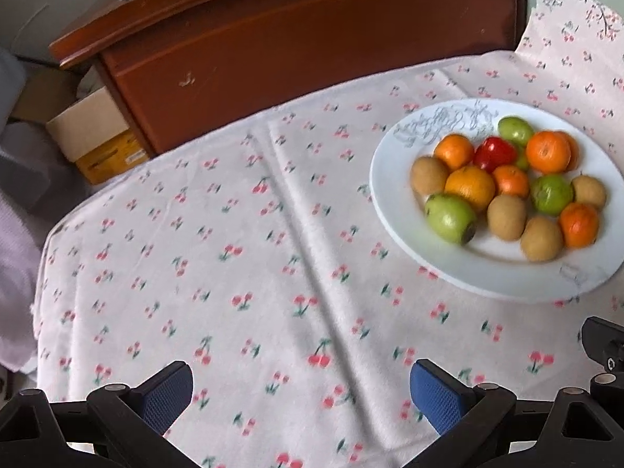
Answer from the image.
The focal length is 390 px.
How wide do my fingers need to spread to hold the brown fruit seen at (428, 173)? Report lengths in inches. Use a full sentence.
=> The brown fruit seen at (428, 173) is roughly 1.0 inches across.
